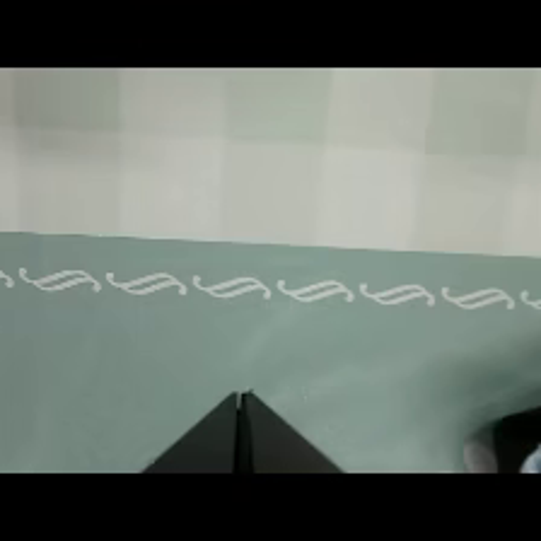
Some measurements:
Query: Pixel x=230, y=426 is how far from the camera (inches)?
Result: 6.4 inches
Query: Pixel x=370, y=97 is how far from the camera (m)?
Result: 0.226 meters
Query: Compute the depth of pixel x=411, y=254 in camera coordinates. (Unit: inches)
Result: 9.6 inches
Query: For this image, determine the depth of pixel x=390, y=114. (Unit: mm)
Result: 228 millimeters
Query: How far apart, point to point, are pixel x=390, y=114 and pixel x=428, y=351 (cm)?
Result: 10.8 centimeters
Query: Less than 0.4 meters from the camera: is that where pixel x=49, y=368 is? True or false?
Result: true
